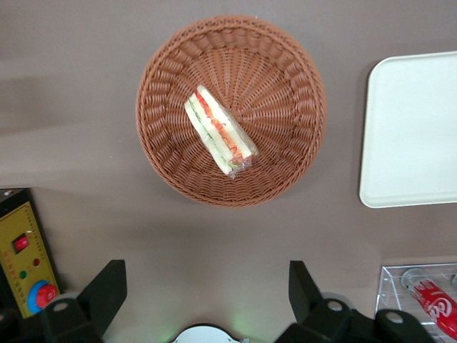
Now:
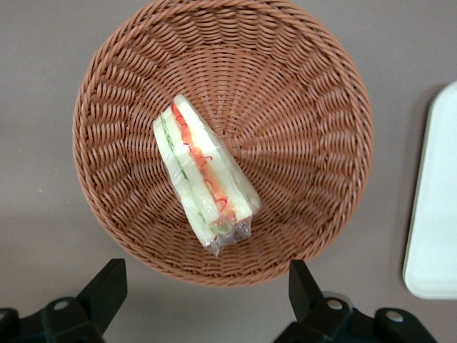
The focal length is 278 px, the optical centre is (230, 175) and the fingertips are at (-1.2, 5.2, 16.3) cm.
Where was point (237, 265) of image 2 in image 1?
[246, 193]
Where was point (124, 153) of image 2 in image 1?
[165, 126]
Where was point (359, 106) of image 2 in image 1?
[315, 83]
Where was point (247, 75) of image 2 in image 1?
[243, 67]
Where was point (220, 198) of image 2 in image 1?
[232, 147]
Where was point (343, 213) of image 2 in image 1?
[310, 153]
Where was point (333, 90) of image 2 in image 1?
[299, 73]
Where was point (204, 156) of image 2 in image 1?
[221, 124]
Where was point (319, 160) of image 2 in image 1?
[295, 120]
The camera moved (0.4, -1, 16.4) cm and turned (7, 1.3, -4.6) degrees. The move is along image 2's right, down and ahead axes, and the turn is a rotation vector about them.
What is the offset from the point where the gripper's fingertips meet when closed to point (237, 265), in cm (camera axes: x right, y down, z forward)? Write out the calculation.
In image 1: (246, 193)
Lens distortion: small
With the camera's turn undone = (246, 193) rotated by (-7, -1.3, 4.6) degrees = (237, 228)
Shift in y = 228 - 265 = -37 px
Pixels from centre = 228 - 175 = 53 px
Depth = (focal length · move down - pixels from centre · move ahead) / shift = (278 · (-1) - 53 · 16.4) / (-37) = (-278 - 869.2) / (-37) = -1147.2 / (-37) = 31.0 cm
Right of the camera = (x - centre x) · depth / focal length = (237 - 230) · 31.0 / 278 = 0.8 cm
Down from the camera = (y - centre y) · depth / focal length = (265 - 175) · 31.0 / 278 = 10.0 cm
Offset = (right, down, depth) - fingertips = (0.8, 10.0, 31.0) - (-1.2, 5.2, 16.3) = (2.0, 4.8, 14.7) cm
Is that point where the fingertips would close? no
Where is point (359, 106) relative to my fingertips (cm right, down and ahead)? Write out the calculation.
In image 1: (315, 83)
Lens distortion: small
With the camera's turn undone = (315, 83) rotated by (-7, -1.3, 4.6) degrees = (311, 126)
Shift in x = 311 - 359 = -48 px
Pixels from centre = 311 - 230 = 81 px
Depth = (focal length · move right - pixels from centre · move ahead) / shift = (278 · 0.4 - 81 · 16.4) / (-48) = (111.2 - 1328.4) / (-48) = -1217.2 / (-48) = 25.4 cm
Right of the camera = (x - centre x) · depth / focal length = (359 - 230) · 25.4 / 278 = 11.8 cm
Down from the camera = (y - centre y) · depth / focal length = (106 - 175) · 25.4 / 278 = -6.3 cm
Offset = (right, down, depth) - fingertips = (11.8, -6.3, 25.4) - (-1.2, 5.2, 16.3) = (13.0, -11.5, 9.1) cm
Is that point where the fingertips would close? no
